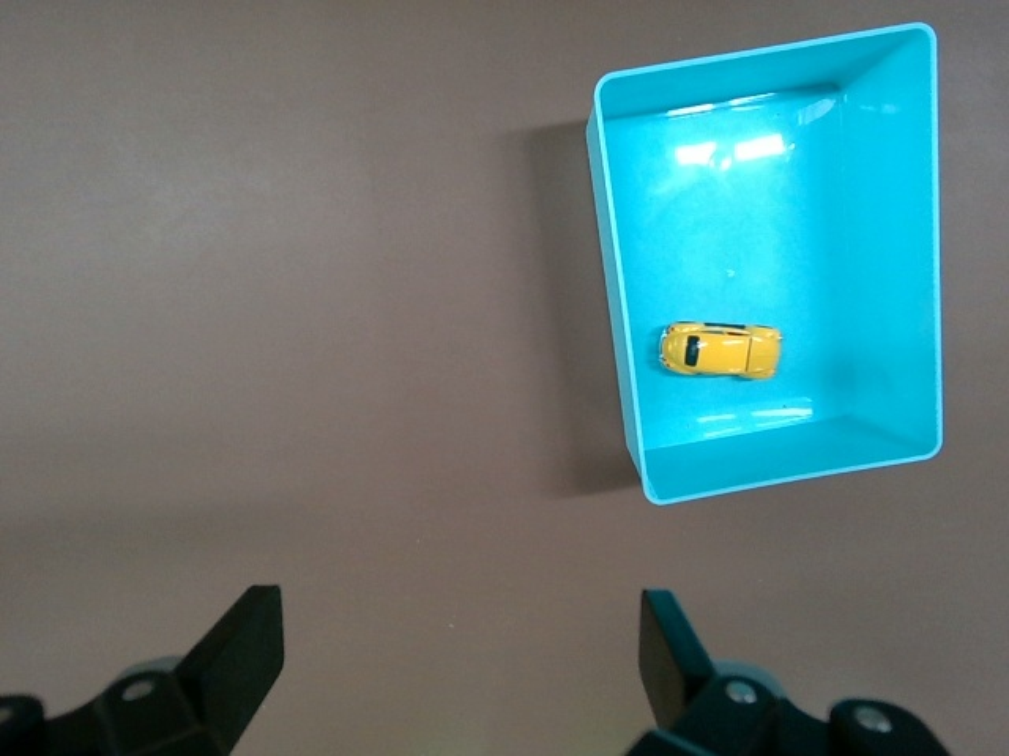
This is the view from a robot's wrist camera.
The width of the car is 45 mm.
The longest measurement of the car is around 106 mm.
The straight-line distance between the bin at column 930, row 237 and the car at column 721, row 352 is 175 mm.
